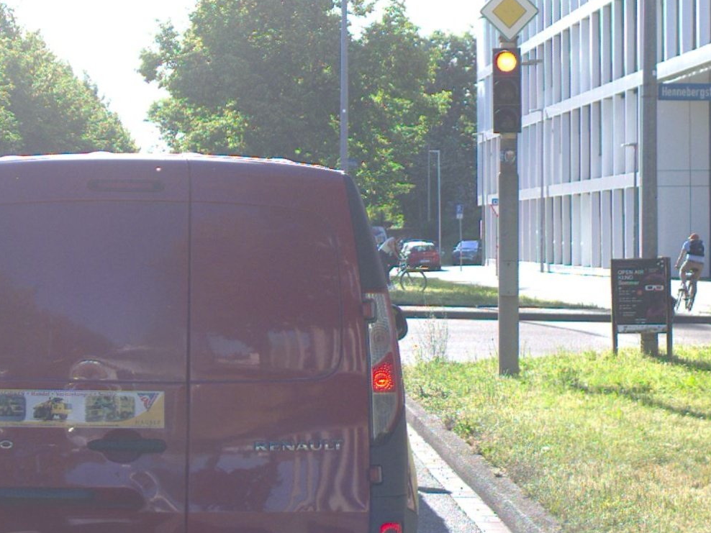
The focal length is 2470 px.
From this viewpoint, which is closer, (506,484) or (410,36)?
(506,484)

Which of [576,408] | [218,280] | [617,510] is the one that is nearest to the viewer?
[218,280]

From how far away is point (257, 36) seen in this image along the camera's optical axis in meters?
68.7

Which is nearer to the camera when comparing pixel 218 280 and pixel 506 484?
pixel 218 280

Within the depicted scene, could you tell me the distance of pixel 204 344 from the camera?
7450 mm

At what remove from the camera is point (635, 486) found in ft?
44.1

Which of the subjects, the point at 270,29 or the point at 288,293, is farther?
the point at 270,29

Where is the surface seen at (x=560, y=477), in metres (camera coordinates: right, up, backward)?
(1.18, -1.21, -14.31)

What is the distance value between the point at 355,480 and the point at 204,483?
467 millimetres

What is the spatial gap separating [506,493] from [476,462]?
1.89 metres

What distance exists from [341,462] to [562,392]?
13.5m

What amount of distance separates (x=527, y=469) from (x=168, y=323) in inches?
306

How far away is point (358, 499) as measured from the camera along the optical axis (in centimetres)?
755

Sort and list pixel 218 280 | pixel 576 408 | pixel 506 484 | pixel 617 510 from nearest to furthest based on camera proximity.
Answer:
pixel 218 280, pixel 617 510, pixel 506 484, pixel 576 408

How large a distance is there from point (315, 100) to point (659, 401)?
46.7 meters

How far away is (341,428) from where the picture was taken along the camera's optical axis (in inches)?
297

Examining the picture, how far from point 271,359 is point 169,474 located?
464 mm

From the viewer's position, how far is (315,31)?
66.1 m

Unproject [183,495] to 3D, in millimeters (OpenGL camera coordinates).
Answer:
(-518, -687, -7432)

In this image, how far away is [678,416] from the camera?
740 inches

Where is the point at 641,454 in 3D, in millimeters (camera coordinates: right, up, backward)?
(1779, -1159, -15419)

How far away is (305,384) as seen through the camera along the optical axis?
7.49 m

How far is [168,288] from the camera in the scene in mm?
7464
